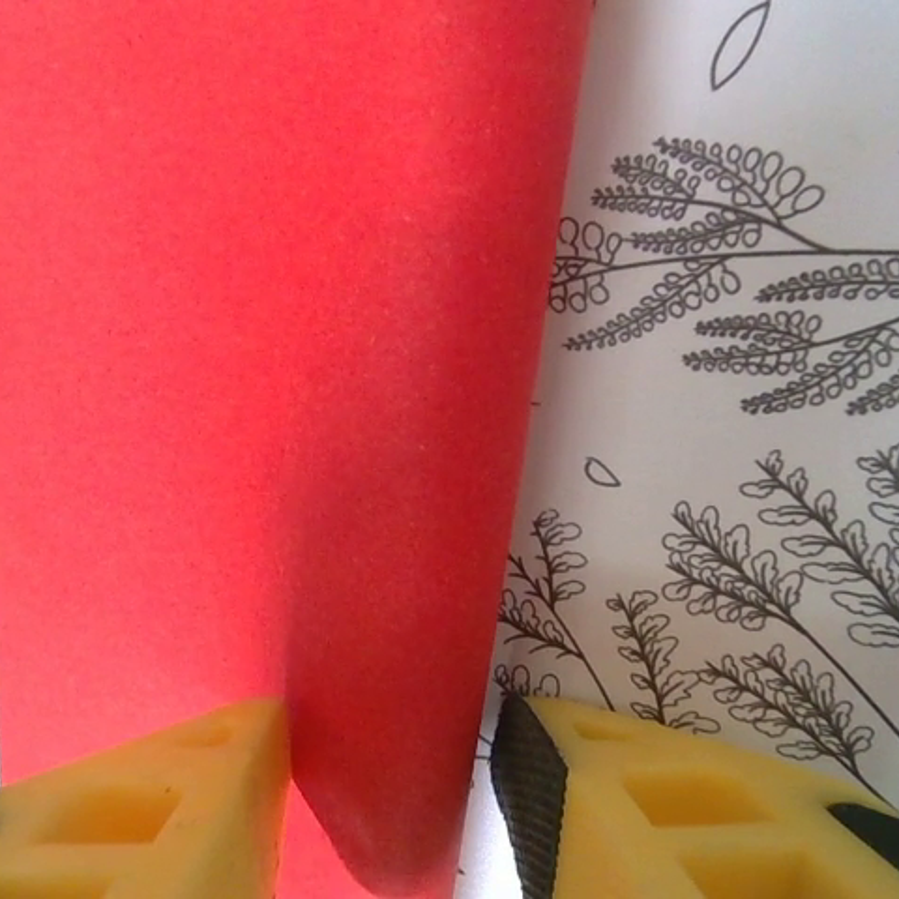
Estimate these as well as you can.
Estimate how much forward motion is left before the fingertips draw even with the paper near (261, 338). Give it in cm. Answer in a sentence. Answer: Along where the gripper points, the separation between its tips and the paper near (261, 338) is 1.7 centimetres.
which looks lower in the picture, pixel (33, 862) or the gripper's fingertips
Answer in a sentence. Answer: Pixel (33, 862) is lower in the picture.
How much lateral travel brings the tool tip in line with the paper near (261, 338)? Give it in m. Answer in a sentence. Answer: Lining my fingers up with the paper near (261, 338) takes a sideways move of 0.017 metres left.
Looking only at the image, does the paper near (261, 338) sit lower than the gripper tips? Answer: No.
